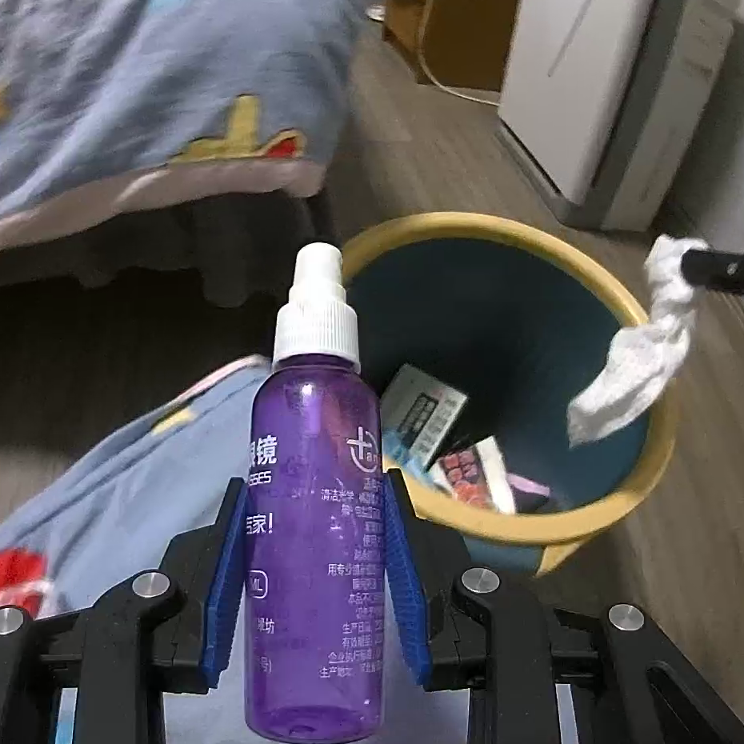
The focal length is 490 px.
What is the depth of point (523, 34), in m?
0.774
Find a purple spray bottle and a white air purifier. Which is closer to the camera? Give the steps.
Purple spray bottle: at (315, 524), depth ≈ 9.8 cm
White air purifier: at (626, 11), depth ≈ 47.9 cm
Comparison: 9.8 < 47.9
Closer: purple spray bottle
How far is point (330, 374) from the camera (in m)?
0.115
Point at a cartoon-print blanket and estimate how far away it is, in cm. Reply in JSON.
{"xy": [142, 40], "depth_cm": 25.0}
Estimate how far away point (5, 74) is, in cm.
27.7
